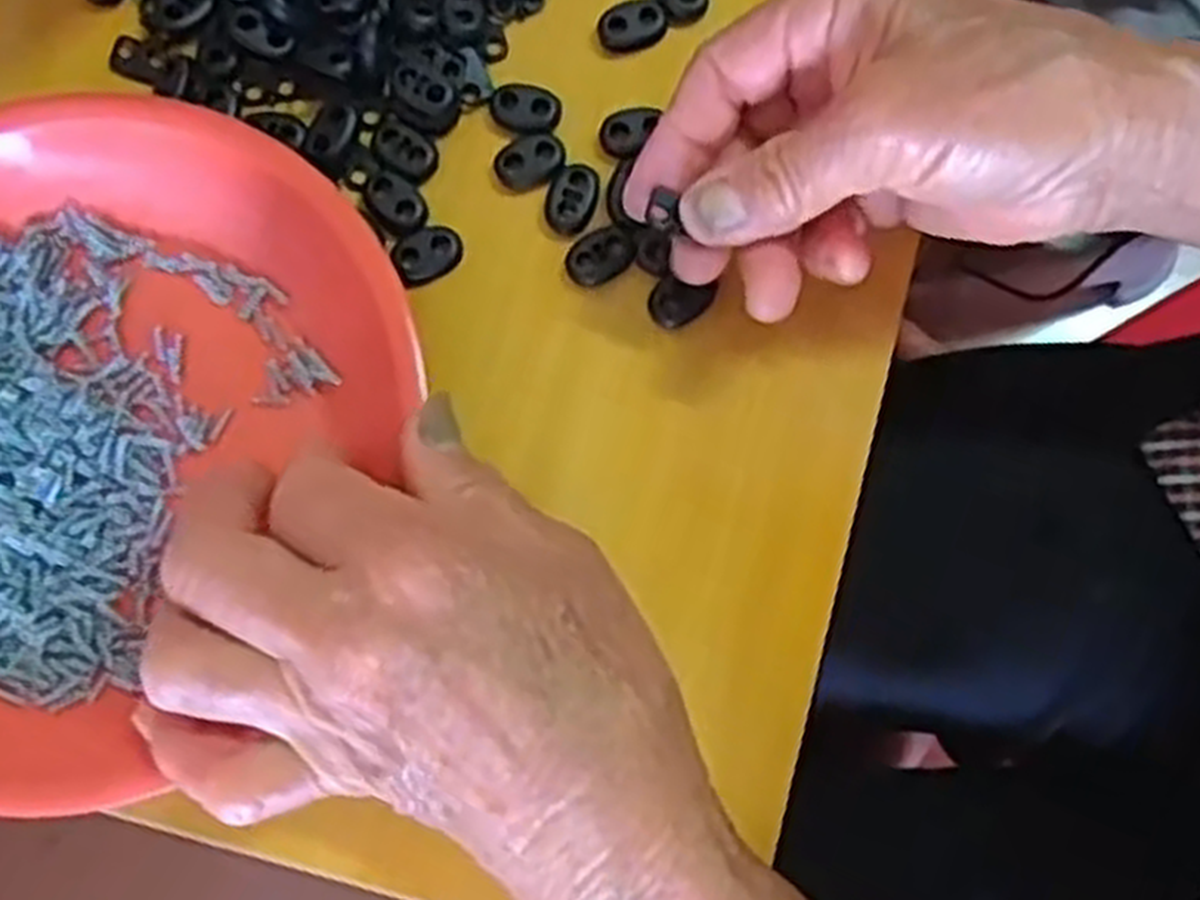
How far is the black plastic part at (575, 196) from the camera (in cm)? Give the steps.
Opposite edges: (571, 164), (571, 237)
Physical span ≈ 2.2 cm
Apparent span = 237 - 164 = 73 px
Focal length ≈ 1170 px
Depth = focal length · physical span / apparent span = 1170 · 2.2 / 73 = 35.3 cm
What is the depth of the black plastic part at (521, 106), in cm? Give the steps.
Opposite edges: (489, 109), (562, 109)
Physical span ≈ 2.3 cm
Apparent span = 562 - 489 = 73 px
Depth = focal length · physical span / apparent span = 1170 · 2.3 / 73 = 36.9 cm
